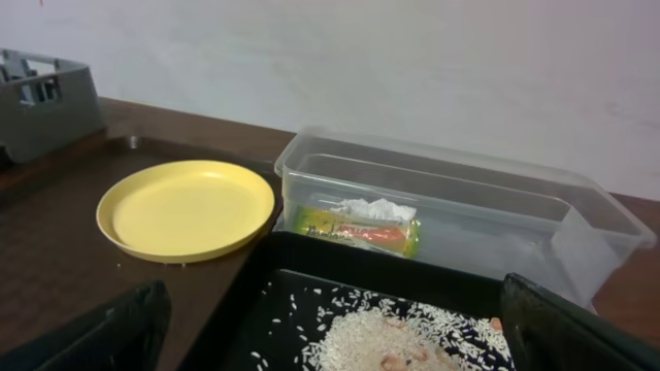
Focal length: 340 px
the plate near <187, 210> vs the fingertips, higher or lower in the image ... higher
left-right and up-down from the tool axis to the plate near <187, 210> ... left by 16 centimetres, then down by 12 centimetres
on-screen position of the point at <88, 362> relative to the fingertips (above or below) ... below
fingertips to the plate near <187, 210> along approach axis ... 27 centimetres
